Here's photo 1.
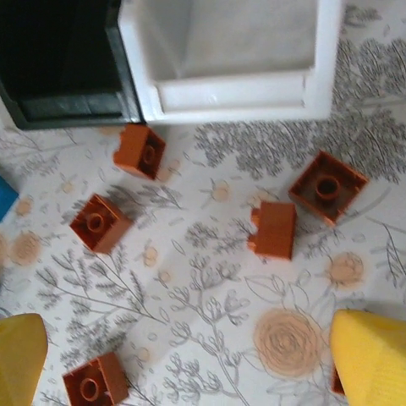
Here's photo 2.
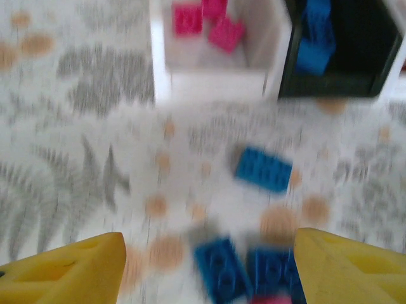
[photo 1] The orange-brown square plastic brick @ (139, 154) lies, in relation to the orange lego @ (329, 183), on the left side of it in the image.
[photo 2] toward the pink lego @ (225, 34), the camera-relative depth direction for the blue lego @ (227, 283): farther
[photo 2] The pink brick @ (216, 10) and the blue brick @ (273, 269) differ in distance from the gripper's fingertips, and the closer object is the blue brick.
